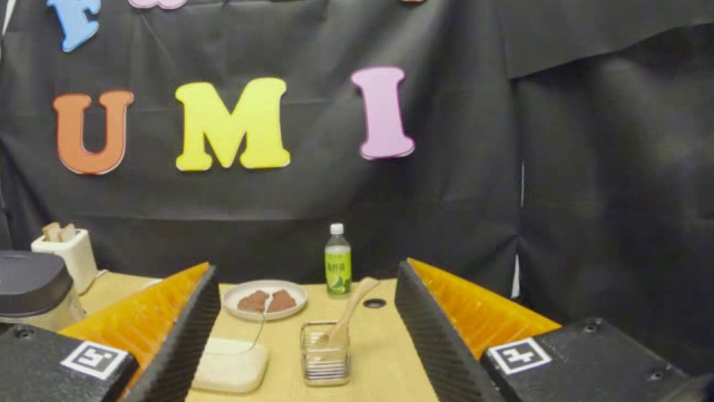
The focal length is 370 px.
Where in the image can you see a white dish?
[227, 366]

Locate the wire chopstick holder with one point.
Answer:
(324,358)

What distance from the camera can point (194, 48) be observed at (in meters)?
0.949

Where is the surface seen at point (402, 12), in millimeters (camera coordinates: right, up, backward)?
(170, 669, -1004)

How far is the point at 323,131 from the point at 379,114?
176mm

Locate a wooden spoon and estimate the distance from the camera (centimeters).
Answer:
(349, 309), 56.9 centimeters

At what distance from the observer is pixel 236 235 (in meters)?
1.051

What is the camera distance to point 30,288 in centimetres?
34.4

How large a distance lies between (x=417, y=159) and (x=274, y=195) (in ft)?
1.472

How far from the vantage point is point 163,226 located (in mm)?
1004

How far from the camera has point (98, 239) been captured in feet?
3.130

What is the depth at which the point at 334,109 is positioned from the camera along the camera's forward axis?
1038 millimetres

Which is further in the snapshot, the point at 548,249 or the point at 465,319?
the point at 548,249

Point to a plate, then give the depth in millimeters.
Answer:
(264, 315), 745 millimeters

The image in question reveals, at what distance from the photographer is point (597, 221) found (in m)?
0.796

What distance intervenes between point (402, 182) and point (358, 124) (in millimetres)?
243

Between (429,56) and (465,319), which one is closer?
(465,319)

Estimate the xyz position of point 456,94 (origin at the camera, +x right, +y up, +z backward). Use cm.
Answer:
(32.4, 36.5, -106.3)

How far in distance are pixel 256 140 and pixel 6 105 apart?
969 mm

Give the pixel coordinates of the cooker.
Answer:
(10, 288)

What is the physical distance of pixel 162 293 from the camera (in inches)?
4.77

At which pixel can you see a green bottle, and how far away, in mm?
(339, 261), 855 mm
